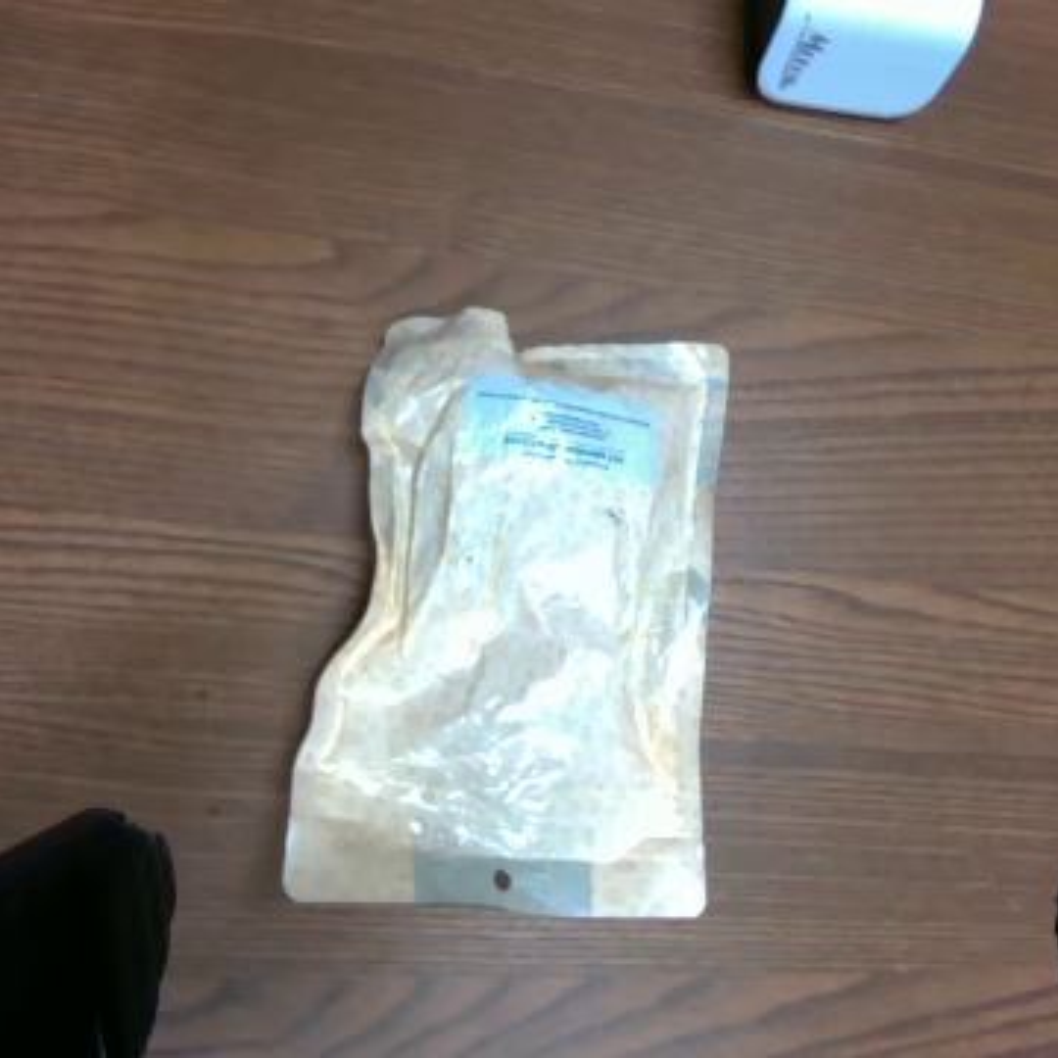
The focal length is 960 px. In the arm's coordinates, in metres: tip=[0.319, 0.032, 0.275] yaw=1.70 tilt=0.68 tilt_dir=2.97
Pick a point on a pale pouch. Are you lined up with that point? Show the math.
Pale pouch: pixel (495, 789)
Spot straight below the gripper: (434, 753)
Offset right in the image ~ 0.023 m
Offset up in the image ~ -0.013 m
Image right, in the arm's axes = (cos(yaw), sin(yaw)) = (cos(1.70), sin(1.70)) = (-0.129, 0.992)
Image up, in the arm's axes = (-sin(yaw), cos(yaw)) = (-0.992, -0.129)
Move = offset right * image right + offset up * image up = 0.023 * (-0.129, 0.992) + (-0.013) * (-0.992, -0.129) = (0.010, 0.024) m
Target = tip + move = (0.319, 0.032) + (0.010, 0.024) = (0.329, 0.056) m
Distance to move = sqrt(0.010**2 + 0.024**2) = 0.026 m
Lined up (within 0.02 m)? 0.026 >= 0.02, so no
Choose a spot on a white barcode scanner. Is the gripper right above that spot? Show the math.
White barcode scanner: pixel (859, 57)
Spot straight below the gripper: (434, 753)
Offset right in the image ~ 0.170 m
Offset up in the image ~ 0.298 m
Image right, in the arm's axes = (cos(yaw), sin(yaw)) = (cos(1.70), sin(1.70)) = (-0.129, 0.992)
Image up, in the arm's axes = (-sin(yaw), cos(yaw)) = (-0.992, -0.129)
Move = offset right * image right + offset up * image up = 0.170 * (-0.129, 0.992) + 0.298 * (-0.992, -0.129) = (-0.318, 0.130) m
Target = tip + move = (0.319, 0.032) + (-0.318, 0.130) = (0.001, 0.162) m
Distance to move = sqrt((-0.318)**2 + 0.130**2) = 0.344 m
Lined up (within 0.02 m)? 0.344 >= 0.02, so no
